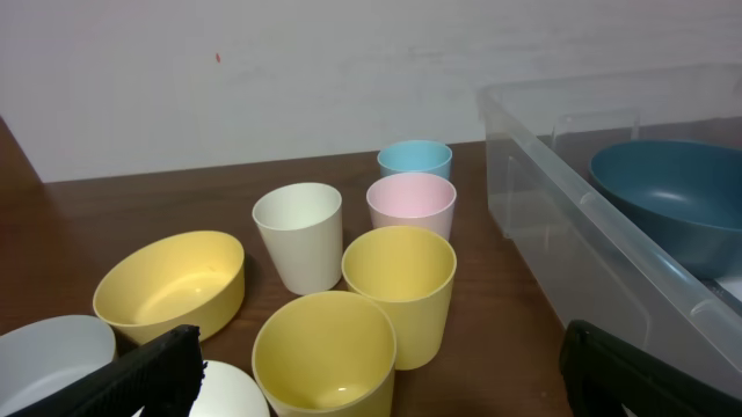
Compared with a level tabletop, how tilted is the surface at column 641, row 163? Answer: 75 degrees
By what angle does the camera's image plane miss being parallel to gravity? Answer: 32 degrees
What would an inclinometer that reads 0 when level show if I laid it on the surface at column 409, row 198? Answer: 73 degrees
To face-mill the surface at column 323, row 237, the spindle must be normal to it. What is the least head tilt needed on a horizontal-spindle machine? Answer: 9 degrees
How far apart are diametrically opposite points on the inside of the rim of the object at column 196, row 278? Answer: 0.11 metres
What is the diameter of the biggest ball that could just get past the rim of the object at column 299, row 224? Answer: 0.07 metres
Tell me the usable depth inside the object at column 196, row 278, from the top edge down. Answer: 0.05 metres
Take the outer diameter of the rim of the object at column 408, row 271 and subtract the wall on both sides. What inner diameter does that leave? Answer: 0.07 metres
